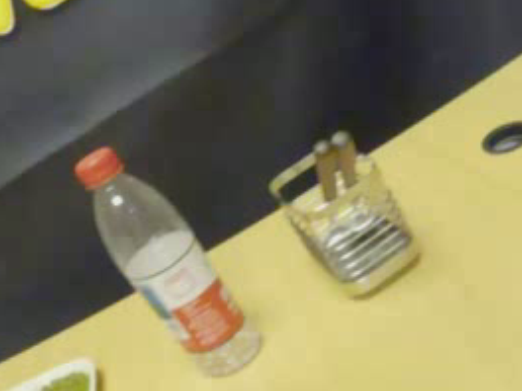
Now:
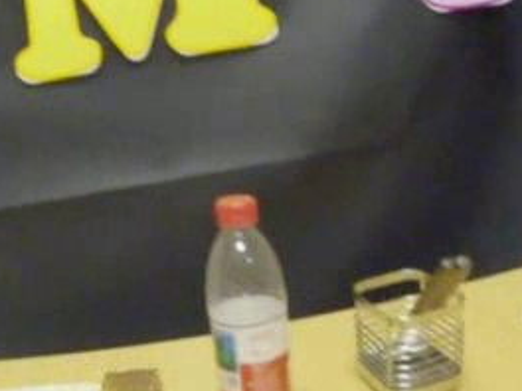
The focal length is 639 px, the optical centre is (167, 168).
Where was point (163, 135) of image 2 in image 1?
[63, 91]
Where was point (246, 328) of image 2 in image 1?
[160, 275]
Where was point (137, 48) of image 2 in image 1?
[2, 21]
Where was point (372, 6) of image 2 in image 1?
out of view
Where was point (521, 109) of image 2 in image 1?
out of view
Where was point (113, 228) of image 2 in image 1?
[61, 196]
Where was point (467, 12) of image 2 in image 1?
out of view
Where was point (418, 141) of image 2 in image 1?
[318, 6]
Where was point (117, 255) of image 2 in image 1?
[78, 219]
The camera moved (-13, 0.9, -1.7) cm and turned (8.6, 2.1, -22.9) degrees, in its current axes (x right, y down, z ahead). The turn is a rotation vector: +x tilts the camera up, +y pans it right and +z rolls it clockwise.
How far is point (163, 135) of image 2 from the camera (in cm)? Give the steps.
Same point in image 1: (63, 91)
Lens distortion: too large to triangulate
Depth ≈ 84.6 cm
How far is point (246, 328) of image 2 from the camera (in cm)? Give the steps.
Same point in image 1: (160, 275)
Lens distortion: too large to triangulate
Depth ≈ 48.1 cm
